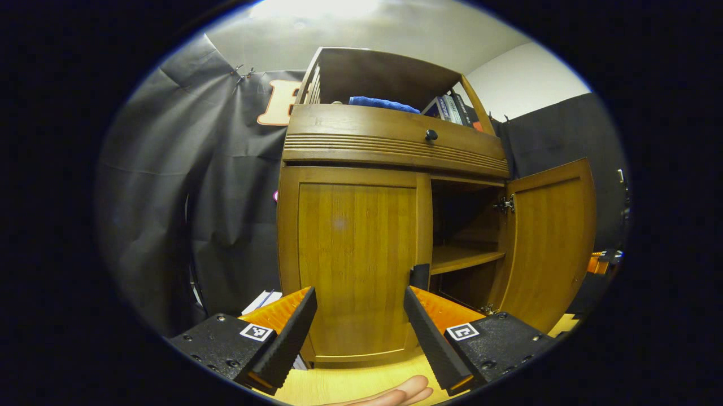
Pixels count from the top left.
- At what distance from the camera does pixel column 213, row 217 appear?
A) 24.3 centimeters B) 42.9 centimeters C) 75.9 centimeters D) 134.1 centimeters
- B
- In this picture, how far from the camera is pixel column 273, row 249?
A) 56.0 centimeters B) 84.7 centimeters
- A
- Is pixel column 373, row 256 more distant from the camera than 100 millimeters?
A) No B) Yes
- B
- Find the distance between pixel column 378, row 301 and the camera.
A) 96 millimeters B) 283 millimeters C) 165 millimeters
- B
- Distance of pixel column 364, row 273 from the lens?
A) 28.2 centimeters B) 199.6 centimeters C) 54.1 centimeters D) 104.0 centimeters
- A
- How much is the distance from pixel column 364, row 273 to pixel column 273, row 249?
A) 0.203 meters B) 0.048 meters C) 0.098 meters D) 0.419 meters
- D
